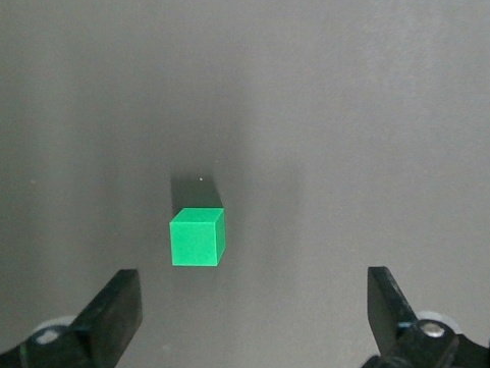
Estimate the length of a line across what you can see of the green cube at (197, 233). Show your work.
Real size ≈ 4.6 cm
Endpoints: (197, 208), (197, 265)
Size in pixels = 265 - 208 = 57 px
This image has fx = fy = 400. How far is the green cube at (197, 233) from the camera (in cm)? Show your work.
Depth = focal length · real size / size in pixels = 400 · 4.6 / 57 = 32.3 cm
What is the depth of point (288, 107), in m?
0.320
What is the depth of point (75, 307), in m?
0.352
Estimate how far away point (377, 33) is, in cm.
30.4
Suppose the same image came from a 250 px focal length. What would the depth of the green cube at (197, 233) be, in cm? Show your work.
Depth = focal length · real size / size in pixels = 250 · 4.6 / 57 = 20.2 cm
